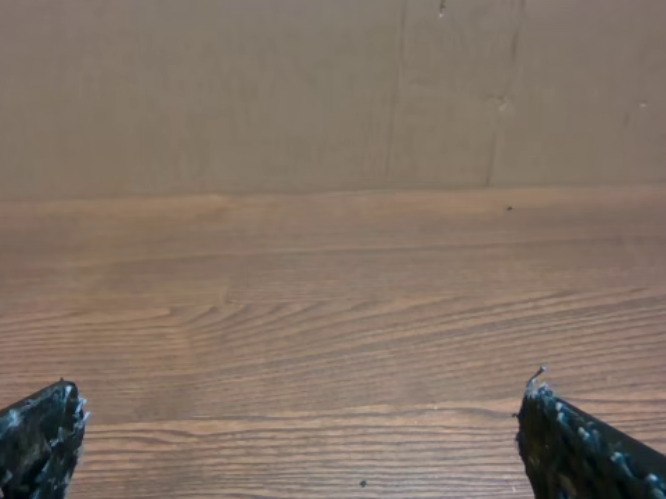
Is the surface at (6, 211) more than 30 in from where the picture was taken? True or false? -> false
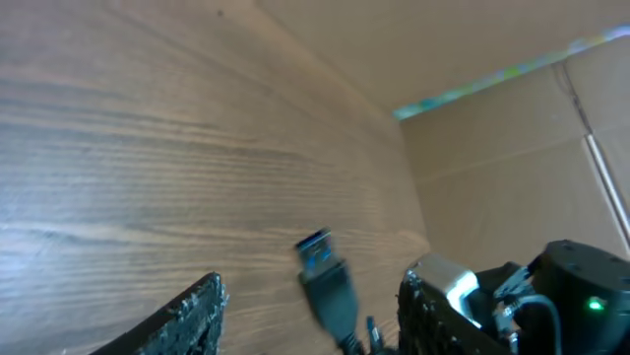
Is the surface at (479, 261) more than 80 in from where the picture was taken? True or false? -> false
